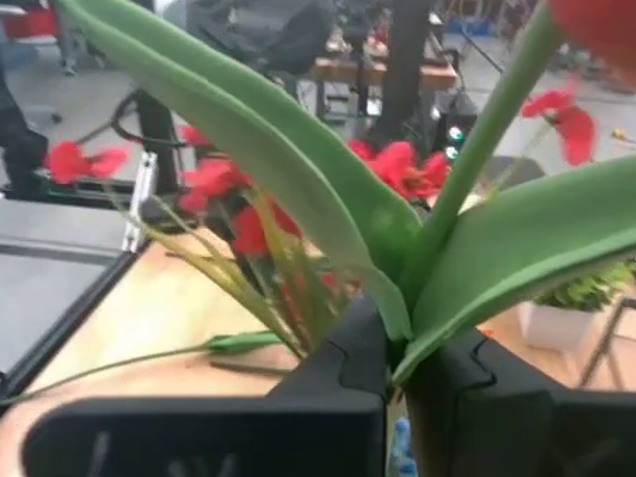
* **estimated depth of the point at (42,39):** 402.7 cm.
* **the point at (330,25) behind the point at (419,313) (depth):** 34.0 cm.
* **camera depth of the point at (75,347):** 50.8 cm.
* **spatial distance the point at (419,313) to the point at (508,250):** 2.0 cm.
* **the point at (97,358)-the point at (421,30) closer to camera:** The point at (97,358).
